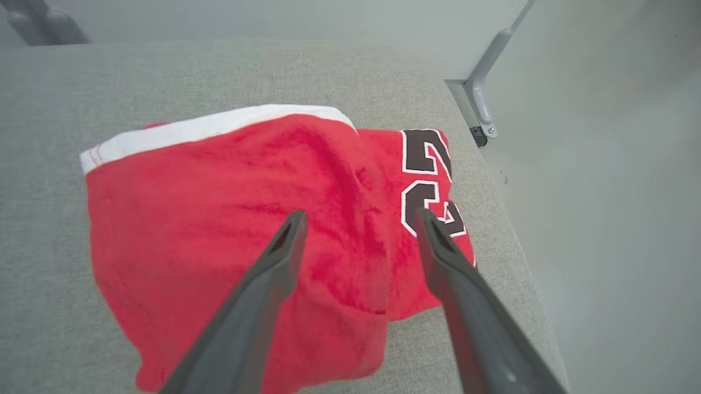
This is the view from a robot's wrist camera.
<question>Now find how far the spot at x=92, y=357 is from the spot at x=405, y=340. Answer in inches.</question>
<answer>8.0 in</answer>
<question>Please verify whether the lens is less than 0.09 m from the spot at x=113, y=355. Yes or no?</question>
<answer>No</answer>
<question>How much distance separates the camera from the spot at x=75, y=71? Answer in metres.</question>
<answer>0.231 m</answer>
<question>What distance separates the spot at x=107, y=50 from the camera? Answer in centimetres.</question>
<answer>25.2 cm</answer>
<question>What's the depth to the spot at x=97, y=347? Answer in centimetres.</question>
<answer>15.8 cm</answer>
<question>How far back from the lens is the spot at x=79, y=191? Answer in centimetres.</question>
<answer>18.8 cm</answer>
